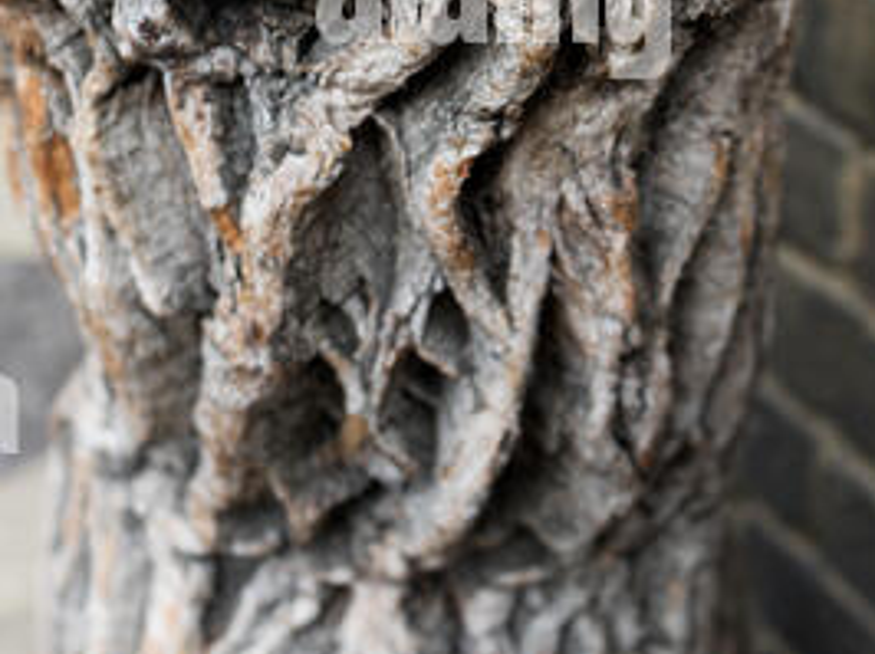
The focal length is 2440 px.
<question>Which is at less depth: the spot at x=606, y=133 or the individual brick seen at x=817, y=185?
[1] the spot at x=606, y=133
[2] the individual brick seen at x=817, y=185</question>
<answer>[1] the spot at x=606, y=133</answer>
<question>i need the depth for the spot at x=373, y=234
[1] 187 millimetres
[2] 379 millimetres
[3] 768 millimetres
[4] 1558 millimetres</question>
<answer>[3] 768 millimetres</answer>
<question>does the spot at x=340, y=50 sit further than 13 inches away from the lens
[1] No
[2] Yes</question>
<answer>[2] Yes</answer>
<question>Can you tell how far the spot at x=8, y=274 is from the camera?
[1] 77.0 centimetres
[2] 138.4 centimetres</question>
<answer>[2] 138.4 centimetres</answer>
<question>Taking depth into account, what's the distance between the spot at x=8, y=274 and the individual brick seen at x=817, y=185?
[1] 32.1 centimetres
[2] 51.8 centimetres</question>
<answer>[2] 51.8 centimetres</answer>
